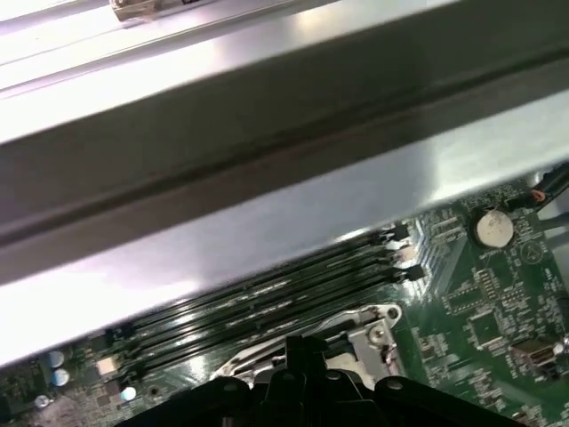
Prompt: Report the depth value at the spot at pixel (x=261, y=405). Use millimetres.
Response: Around 92 mm.

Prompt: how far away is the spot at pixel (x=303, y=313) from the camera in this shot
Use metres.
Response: It's roughly 0.179 m from the lens.

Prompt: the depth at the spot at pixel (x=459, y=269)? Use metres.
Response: Maybe 0.187 m.

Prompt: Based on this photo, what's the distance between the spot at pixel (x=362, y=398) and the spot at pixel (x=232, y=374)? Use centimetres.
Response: approx 8.7 cm

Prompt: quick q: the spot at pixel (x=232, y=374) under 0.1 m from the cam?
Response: nope

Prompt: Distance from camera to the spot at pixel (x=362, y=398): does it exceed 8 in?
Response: nope

